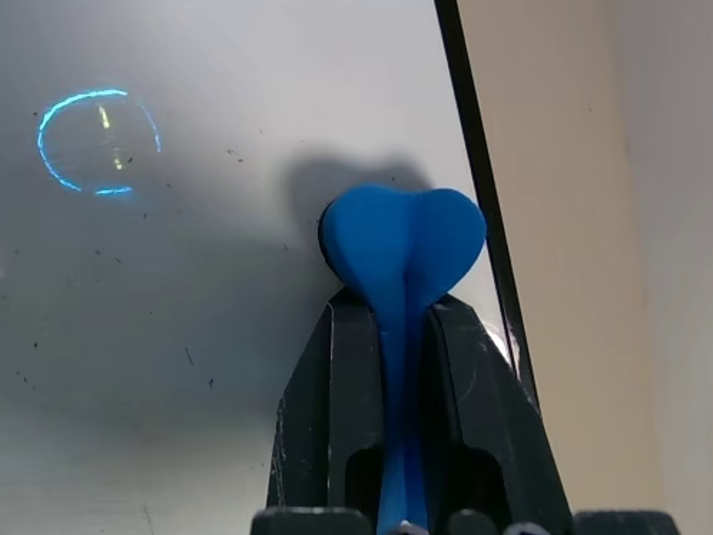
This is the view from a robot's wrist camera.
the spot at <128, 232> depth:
118 mm
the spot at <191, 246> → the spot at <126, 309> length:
19 mm
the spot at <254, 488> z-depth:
131 mm
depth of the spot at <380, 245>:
115 mm
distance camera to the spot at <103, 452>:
123 mm
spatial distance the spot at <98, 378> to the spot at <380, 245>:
67 mm
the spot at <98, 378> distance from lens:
120 mm
